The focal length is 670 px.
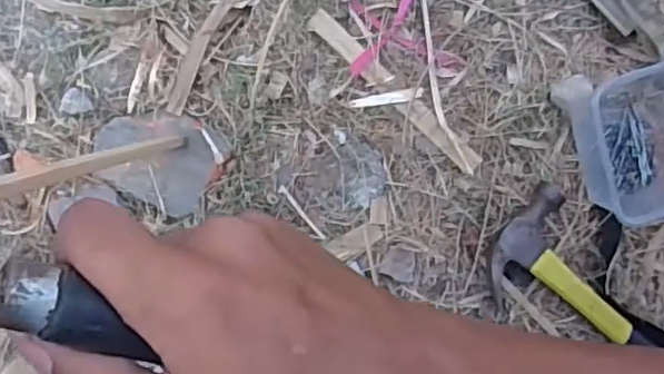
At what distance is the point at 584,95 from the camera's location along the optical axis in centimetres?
49.0

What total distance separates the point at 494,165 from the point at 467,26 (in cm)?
11.0

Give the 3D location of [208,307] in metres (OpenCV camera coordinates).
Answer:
(-0.034, 0.034, 0.189)

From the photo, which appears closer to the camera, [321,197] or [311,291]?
[311,291]

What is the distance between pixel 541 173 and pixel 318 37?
0.665ft

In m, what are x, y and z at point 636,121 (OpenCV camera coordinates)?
(0.237, -0.051, 0.517)

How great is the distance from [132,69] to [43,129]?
8.3 centimetres

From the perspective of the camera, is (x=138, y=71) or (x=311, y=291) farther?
(x=138, y=71)

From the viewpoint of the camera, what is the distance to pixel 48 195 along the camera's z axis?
0.53 m

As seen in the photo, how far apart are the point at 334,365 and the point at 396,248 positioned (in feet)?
1.04

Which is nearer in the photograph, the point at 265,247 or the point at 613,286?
the point at 265,247

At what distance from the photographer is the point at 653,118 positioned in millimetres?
519

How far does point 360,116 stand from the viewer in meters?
0.51

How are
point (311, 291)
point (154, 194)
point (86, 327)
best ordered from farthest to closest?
1. point (154, 194)
2. point (311, 291)
3. point (86, 327)

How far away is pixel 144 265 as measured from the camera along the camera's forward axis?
190mm

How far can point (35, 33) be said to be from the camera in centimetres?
52.6

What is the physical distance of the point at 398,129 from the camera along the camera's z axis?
51.3 cm

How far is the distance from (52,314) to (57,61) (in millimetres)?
383

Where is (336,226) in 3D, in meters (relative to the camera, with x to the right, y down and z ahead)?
(0.003, 0.030, 0.521)

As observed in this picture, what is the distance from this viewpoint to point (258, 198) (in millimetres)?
513

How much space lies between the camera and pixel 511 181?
1.695ft

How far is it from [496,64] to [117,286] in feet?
1.29

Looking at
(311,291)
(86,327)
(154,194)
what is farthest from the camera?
(154,194)
